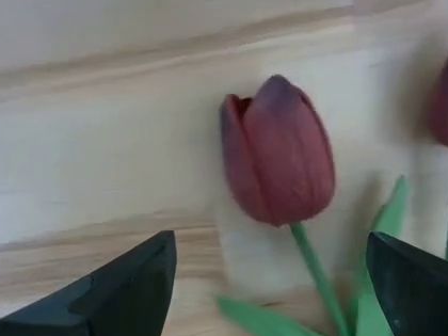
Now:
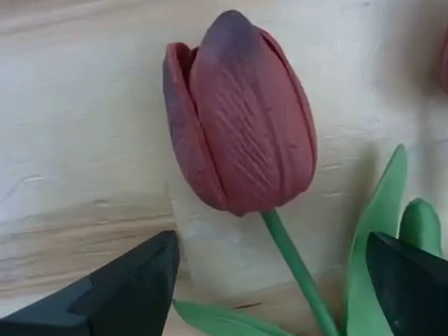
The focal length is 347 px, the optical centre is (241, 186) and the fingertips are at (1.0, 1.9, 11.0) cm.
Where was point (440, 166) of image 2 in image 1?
[431, 194]
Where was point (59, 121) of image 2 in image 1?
[130, 148]
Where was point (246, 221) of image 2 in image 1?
[280, 231]
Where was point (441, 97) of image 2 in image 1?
[429, 139]
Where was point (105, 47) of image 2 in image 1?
[172, 94]
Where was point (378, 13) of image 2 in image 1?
[380, 73]
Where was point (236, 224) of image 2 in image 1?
[268, 234]
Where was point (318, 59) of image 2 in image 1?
[335, 105]
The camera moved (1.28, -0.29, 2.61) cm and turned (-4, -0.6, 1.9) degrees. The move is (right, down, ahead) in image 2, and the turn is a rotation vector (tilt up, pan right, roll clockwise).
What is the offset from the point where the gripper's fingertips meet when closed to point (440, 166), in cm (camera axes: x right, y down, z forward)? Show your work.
Match in image 1: (431, 194)
Lens distortion: small
Corrected for the turn = (431, 194) rotated by (4, 0.6, -1.9) degrees = (436, 163)
Parallax in x = 436 - 440 = -4 px, too small to triangulate
Depth by eye ~ 11.5 cm
Right of the camera = (x - centre x) * depth / focal length = (440 - 241) * 11.5 / 347 = 6.6 cm
Down from the camera = (y - centre y) * depth / focal length = (166 - 186) * 11.5 / 347 = -0.7 cm
Offset = (right, down, depth) - fingertips = (6.6, -0.7, 11.5) - (1.0, 1.9, 11.0) = (5.6, -2.6, 0.5) cm
Between the fingers? no
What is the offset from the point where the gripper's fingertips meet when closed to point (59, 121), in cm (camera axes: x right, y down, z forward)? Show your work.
Match in image 1: (130, 148)
Lens distortion: small
Corrected for the turn = (130, 148) rotated by (4, 0.6, -1.9) degrees = (131, 127)
Parallax in x = 131 - 59 = 72 px
Pixels from centre = 131 - 241 = -110 px
Depth = (focal length * move right - pixels from centre * move ahead) / parallax = (347 * 1.28 - (-110) * 2.61) / 72 = (444.16 - (-287.1)) / 72 = 731.26 / 72 = 10.2 cm
Right of the camera = (x - centre x) * depth / focal length = (59 - 241) * 10.2 / 347 = -5.3 cm
Down from the camera = (y - centre y) * depth / focal length = (121 - 186) * 10.2 / 347 = -1.9 cm
Offset = (right, down, depth) - fingertips = (-5.3, -1.9, 10.2) - (1.0, 1.9, 11.0) = (-6.3, -3.8, -0.8) cm
Between the fingers? no
